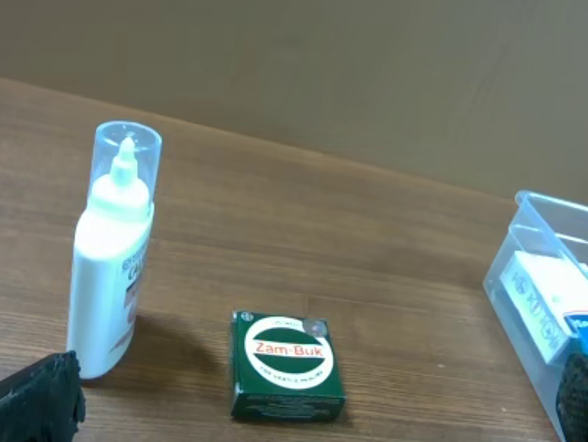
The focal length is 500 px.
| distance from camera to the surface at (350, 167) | 0.625 m |
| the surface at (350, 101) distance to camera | 0.600 m |
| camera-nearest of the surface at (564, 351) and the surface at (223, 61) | The surface at (564, 351) |
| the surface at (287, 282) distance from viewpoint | 0.401 m |
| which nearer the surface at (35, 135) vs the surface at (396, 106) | The surface at (35, 135) |
